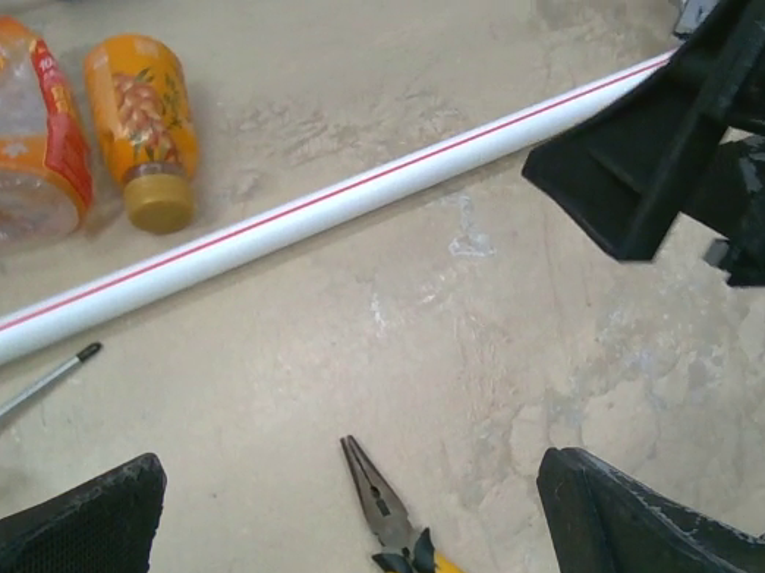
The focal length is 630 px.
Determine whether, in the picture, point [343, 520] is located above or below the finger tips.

below

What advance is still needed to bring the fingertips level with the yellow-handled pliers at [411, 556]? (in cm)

around 6.4 cm

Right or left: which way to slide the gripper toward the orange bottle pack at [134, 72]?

left

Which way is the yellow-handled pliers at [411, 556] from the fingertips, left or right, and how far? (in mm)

right: 16 mm

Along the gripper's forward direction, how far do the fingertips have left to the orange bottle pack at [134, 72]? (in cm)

around 30.2 cm

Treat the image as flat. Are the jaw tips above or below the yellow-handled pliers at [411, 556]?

above

